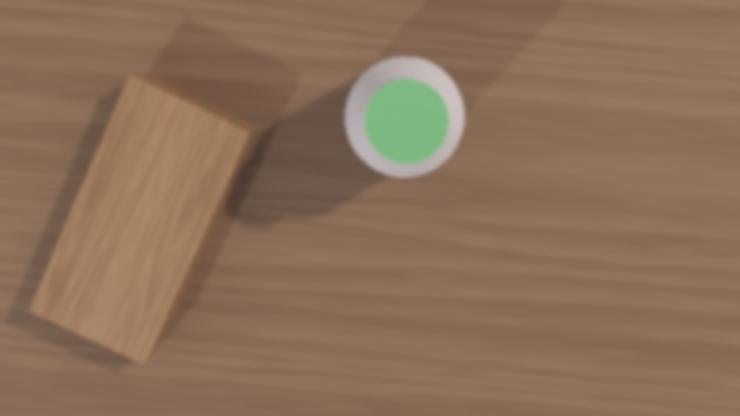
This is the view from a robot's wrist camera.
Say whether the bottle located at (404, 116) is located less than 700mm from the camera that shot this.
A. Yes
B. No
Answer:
A
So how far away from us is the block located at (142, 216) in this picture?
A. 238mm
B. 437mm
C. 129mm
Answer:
B
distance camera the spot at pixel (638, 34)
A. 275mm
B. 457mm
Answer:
B
